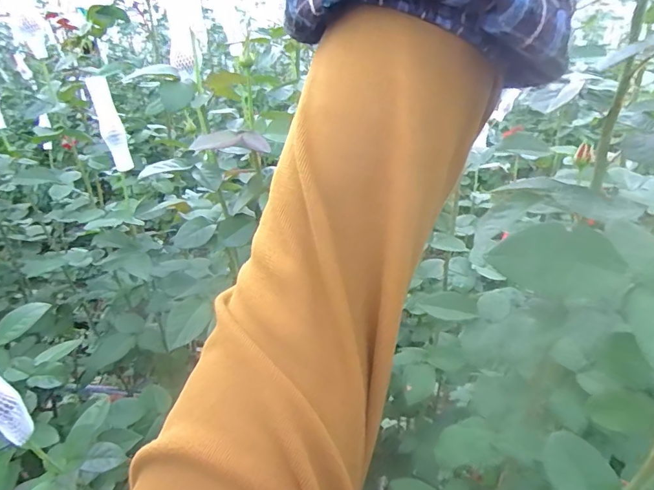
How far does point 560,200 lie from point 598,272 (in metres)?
0.053

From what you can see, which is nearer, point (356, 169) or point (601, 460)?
point (356, 169)

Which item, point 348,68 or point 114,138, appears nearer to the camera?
point 348,68

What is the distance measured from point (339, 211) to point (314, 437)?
7.3cm

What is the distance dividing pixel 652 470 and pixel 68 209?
2.572ft

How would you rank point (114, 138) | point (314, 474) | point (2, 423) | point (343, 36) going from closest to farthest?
1. point (314, 474)
2. point (343, 36)
3. point (2, 423)
4. point (114, 138)

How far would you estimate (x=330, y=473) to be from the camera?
0.452 ft

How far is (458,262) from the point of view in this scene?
585 mm

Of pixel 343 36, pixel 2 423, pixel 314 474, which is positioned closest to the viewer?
pixel 314 474

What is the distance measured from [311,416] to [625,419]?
251 millimetres

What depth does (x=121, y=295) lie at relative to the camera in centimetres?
70.1

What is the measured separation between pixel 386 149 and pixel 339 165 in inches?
0.64

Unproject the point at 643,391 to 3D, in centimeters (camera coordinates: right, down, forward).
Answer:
(19.6, 9.1, 28.8)

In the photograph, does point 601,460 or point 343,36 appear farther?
point 601,460

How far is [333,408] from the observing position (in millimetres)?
148

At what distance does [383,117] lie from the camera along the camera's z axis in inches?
5.80

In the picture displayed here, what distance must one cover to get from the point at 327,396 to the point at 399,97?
10.1 centimetres

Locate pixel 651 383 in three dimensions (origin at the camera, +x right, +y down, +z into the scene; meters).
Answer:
(0.199, 0.085, 0.286)

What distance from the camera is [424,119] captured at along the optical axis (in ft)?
0.485

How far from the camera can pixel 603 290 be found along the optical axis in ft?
0.720

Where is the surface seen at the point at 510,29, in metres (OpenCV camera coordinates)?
(0.055, -0.065, 0.137)

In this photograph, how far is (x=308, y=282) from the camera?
15.1 cm

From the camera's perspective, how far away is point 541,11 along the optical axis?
135 millimetres
